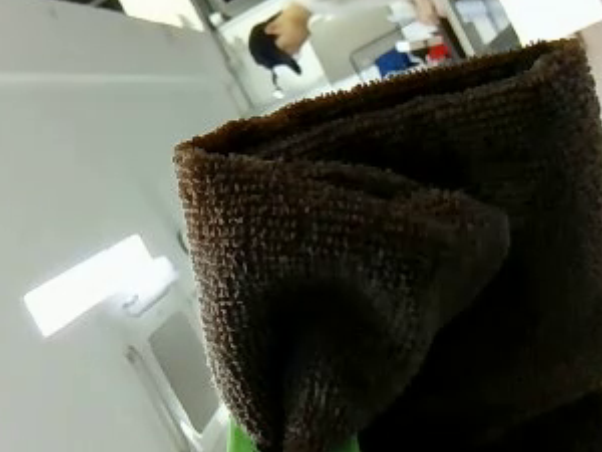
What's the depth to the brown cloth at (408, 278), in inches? Approximately 4.6 in
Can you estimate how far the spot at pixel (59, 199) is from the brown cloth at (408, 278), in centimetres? Approximately 306.1 cm
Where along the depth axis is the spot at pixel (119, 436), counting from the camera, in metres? Approximately 2.677 m
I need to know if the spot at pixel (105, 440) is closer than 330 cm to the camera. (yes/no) Yes
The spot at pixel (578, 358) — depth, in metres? Approximately 0.141 m
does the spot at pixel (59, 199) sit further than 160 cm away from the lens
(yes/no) Yes
